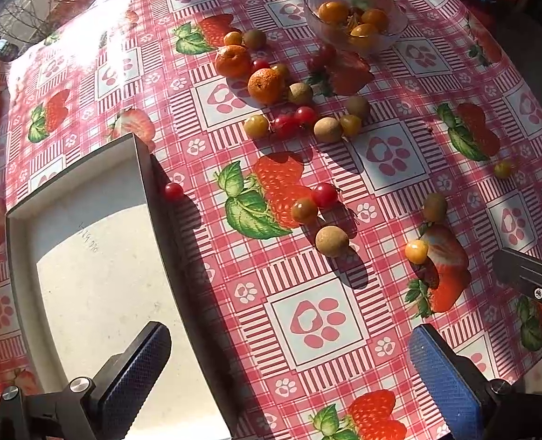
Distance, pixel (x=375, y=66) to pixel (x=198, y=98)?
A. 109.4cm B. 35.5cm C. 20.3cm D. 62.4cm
C

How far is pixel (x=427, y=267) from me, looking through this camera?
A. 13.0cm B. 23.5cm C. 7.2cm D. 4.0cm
B

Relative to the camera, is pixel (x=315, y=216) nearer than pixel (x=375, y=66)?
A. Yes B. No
A

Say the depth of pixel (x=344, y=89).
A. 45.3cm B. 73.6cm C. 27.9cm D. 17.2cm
C

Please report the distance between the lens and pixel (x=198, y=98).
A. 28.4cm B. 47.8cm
A

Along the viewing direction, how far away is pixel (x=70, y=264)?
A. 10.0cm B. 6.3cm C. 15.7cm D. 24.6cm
D

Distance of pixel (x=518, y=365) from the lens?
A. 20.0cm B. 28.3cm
A

